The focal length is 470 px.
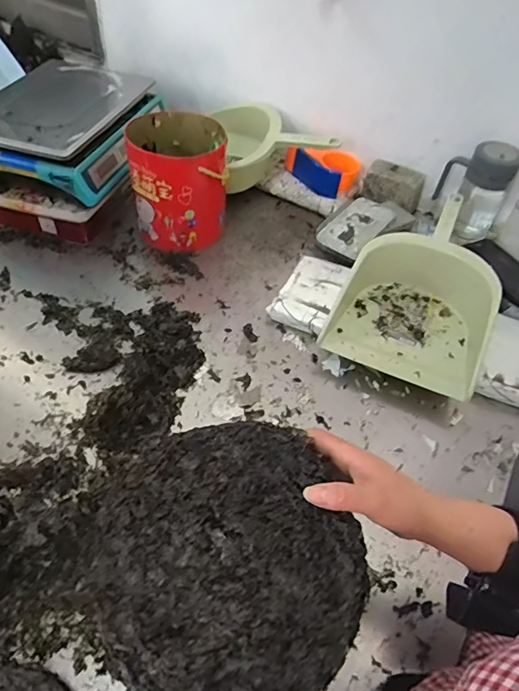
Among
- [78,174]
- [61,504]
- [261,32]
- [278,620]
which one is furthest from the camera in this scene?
[261,32]

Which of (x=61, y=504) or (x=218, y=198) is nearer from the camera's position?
(x=61, y=504)

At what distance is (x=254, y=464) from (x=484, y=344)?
46.9 centimetres

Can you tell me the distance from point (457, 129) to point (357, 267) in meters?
0.317

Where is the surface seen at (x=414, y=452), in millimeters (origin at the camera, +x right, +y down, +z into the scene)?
(204, 141, 616)

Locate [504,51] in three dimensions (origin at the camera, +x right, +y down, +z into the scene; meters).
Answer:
(0.296, -0.356, 0.559)

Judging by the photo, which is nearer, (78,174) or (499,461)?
(499,461)

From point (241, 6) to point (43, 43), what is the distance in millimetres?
629

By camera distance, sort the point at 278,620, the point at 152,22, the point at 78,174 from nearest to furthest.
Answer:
the point at 278,620 < the point at 78,174 < the point at 152,22

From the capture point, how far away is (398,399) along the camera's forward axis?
26.49 inches

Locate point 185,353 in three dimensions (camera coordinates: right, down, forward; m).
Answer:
(-0.111, 0.012, 0.697)

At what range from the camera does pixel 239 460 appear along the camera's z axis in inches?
15.44

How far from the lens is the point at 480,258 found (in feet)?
2.268

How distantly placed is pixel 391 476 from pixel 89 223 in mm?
715

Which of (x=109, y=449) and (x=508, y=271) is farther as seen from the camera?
(x=508, y=271)

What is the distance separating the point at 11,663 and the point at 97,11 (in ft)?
4.096

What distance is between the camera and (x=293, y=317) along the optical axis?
2.420ft

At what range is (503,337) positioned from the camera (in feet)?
2.350

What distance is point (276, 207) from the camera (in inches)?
37.94

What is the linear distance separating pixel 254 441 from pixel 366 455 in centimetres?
9.7

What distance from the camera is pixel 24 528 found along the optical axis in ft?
1.687

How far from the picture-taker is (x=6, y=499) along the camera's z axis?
0.537 meters

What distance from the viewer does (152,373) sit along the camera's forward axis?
2.149ft
